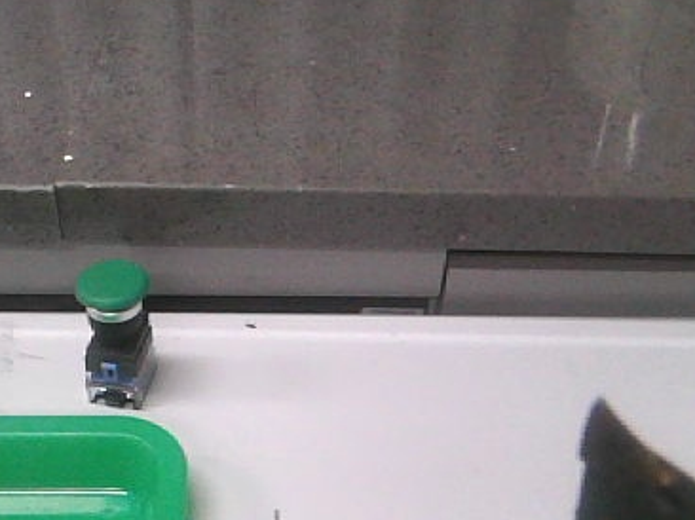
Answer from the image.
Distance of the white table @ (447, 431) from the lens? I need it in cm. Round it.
~51 cm.
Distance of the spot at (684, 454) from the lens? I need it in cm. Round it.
~51 cm.
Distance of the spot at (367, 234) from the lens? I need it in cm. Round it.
~54 cm.
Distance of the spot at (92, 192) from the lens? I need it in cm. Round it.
~51 cm.
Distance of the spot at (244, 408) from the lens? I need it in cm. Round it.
~51 cm.
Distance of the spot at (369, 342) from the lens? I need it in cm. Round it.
~56 cm.
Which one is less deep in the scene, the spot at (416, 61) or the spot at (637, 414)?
The spot at (637, 414).
